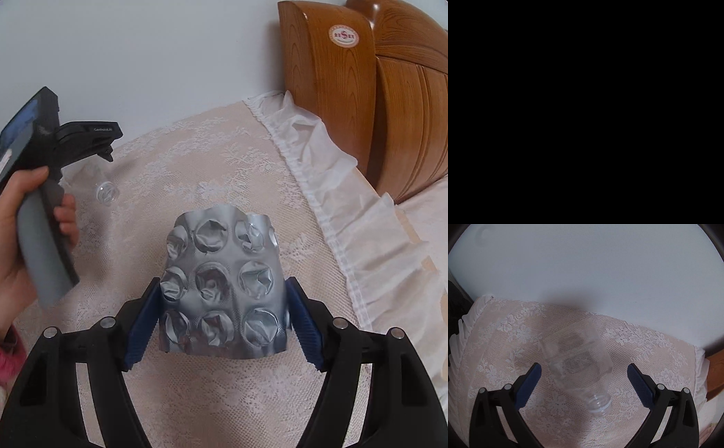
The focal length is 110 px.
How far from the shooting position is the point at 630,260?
2.88 inches

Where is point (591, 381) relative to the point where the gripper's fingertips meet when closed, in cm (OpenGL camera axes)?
(1.0, -2.5, -0.2)

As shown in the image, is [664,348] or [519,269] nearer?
[519,269]

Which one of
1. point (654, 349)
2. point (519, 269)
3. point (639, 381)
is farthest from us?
point (654, 349)

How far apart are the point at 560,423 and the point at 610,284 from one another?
0.188m

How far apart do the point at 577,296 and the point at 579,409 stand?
15.3 centimetres

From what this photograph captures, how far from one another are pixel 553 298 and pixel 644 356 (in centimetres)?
17.1

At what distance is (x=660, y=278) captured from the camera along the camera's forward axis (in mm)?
76

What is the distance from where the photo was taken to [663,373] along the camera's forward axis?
0.137m

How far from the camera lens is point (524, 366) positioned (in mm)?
134

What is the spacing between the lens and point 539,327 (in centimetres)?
16.0

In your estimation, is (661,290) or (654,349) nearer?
(661,290)

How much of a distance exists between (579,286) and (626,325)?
0.324 ft

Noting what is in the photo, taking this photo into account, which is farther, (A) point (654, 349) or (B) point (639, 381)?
(A) point (654, 349)

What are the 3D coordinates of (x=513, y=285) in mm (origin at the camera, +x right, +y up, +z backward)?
(-119, 85, -135)

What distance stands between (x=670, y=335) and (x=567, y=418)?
8.81 inches

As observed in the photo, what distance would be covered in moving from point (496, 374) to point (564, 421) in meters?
0.130

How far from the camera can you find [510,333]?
15.3 centimetres

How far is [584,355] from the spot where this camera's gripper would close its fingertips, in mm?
18

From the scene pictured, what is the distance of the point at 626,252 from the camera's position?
2.64 inches

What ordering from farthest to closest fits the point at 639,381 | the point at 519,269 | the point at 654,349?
the point at 654,349
the point at 519,269
the point at 639,381

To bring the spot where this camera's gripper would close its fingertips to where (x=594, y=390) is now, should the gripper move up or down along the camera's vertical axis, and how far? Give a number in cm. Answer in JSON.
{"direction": "down", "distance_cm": 3.6}

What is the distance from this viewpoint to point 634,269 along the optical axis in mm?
80

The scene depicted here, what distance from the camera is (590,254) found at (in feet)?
0.258

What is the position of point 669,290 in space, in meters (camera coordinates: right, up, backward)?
(0.097, 0.052, -0.083)

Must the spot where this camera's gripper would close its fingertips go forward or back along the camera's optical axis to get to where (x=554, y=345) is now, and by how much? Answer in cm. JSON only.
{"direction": "forward", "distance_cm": 1.9}

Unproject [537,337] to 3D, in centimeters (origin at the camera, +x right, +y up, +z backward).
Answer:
(-7.2, -0.2, -15.3)
